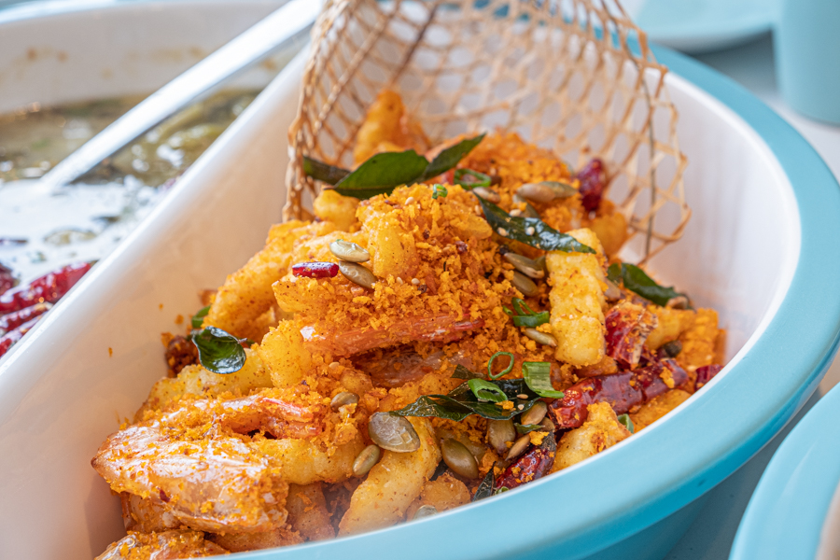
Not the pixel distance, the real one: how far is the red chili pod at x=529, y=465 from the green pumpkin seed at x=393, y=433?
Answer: Looks like 3 centimetres.
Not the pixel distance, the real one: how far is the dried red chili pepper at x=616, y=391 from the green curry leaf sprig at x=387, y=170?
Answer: Looks like 9 centimetres.
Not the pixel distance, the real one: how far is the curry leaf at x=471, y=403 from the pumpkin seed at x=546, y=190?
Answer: Looks like 7 centimetres.
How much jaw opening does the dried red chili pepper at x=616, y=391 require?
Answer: roughly 1 centimetre
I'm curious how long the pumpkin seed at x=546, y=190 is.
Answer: About 2 centimetres, I think.
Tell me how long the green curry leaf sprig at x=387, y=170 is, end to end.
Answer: It's about 5 centimetres long.
